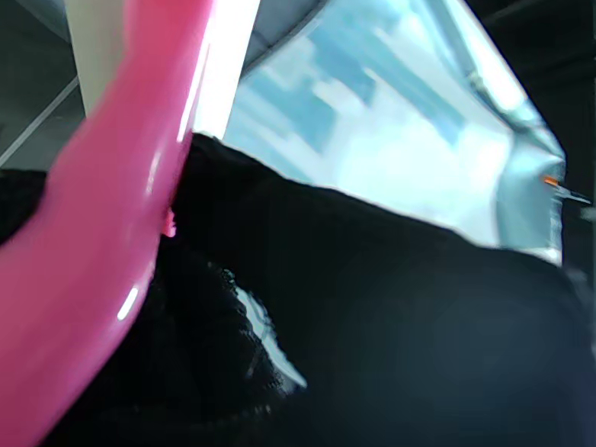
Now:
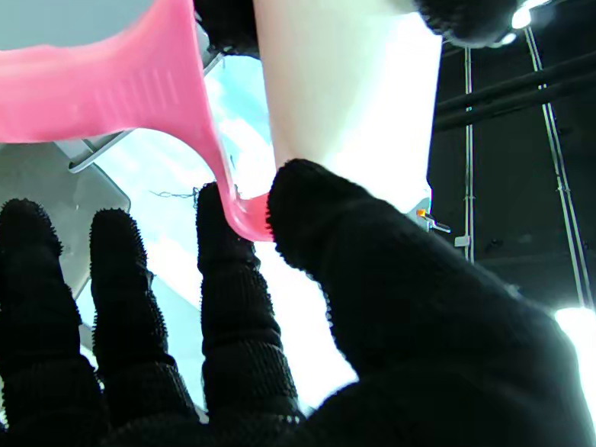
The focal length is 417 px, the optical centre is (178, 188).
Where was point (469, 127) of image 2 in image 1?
out of view
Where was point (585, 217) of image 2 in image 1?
out of view
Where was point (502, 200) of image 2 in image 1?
out of view
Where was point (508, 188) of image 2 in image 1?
out of view
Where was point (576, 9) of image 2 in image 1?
out of view
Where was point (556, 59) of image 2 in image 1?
out of view
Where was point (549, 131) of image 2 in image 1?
out of view
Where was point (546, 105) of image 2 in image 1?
out of view
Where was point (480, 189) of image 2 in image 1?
out of view
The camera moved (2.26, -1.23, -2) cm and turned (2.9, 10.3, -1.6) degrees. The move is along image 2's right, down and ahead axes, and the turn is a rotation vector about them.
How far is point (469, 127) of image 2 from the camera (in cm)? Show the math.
Match in image 1: out of view, so can't triangulate
Depth by eye ≈ 288.9 cm
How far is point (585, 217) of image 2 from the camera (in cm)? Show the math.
Match in image 1: out of view, so can't triangulate
Depth by eye ≈ 224.6 cm
